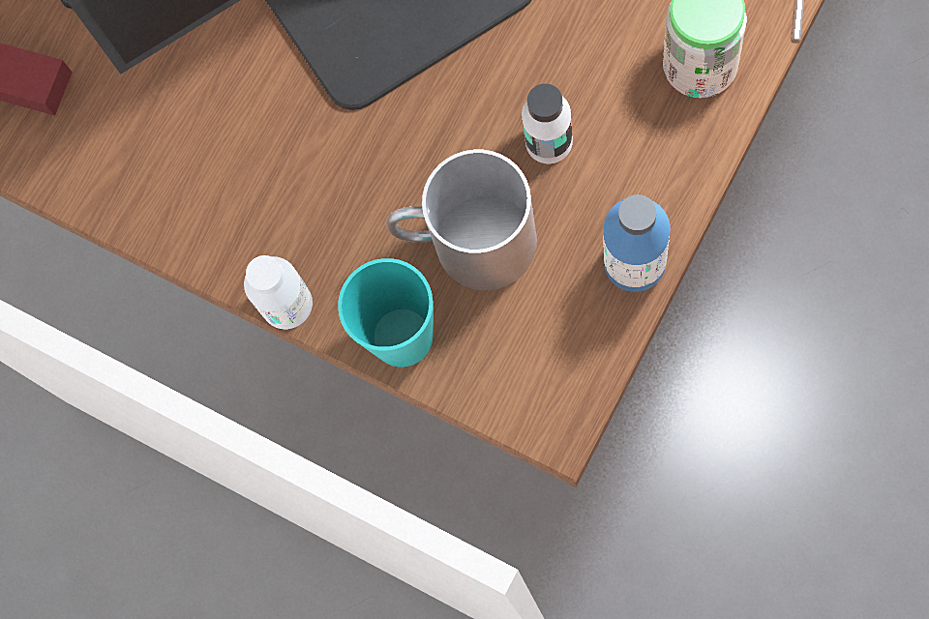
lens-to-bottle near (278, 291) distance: 1.36 meters
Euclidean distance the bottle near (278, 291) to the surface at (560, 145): 0.28 meters
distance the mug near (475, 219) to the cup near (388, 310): 0.11 meters
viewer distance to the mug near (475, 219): 1.45 meters
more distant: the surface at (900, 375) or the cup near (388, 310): the surface at (900, 375)
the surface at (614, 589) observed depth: 2.10 meters
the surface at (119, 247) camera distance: 1.47 meters
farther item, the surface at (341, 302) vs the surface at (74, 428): the surface at (74, 428)
